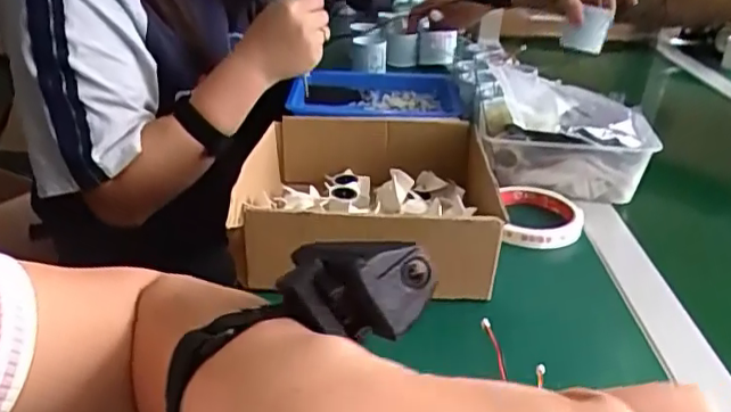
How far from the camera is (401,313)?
229 millimetres

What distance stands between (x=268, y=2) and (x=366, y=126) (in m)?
0.22

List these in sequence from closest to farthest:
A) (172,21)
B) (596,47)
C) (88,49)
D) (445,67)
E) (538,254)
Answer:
1. (538,254)
2. (88,49)
3. (172,21)
4. (596,47)
5. (445,67)

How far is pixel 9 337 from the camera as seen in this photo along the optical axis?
10.19 inches

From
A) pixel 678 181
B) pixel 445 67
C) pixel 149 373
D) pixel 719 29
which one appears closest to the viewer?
pixel 149 373

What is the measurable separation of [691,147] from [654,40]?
234 mm

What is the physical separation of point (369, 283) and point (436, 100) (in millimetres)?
701

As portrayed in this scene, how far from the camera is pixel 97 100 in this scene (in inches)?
24.89

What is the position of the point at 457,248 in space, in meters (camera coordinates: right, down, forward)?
(0.062, 0.029, 0.443)

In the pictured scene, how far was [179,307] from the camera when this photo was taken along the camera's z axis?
309mm

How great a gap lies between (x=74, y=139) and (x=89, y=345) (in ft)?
1.23

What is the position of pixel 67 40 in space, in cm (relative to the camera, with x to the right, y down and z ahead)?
(-28.2, -15.7, 61.8)

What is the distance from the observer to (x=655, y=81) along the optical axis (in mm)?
1248

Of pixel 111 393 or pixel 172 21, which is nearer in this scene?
pixel 111 393

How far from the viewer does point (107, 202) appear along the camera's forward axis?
655 mm

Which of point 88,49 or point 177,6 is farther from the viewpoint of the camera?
point 177,6

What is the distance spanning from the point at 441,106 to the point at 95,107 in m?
0.46

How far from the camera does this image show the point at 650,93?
1.26 metres

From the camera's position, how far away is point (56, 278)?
0.31 meters

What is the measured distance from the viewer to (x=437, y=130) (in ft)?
2.14

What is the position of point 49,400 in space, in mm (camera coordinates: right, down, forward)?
(-146, 89, 301)

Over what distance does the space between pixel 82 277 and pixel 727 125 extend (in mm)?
1297

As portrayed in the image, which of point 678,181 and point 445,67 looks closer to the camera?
point 445,67
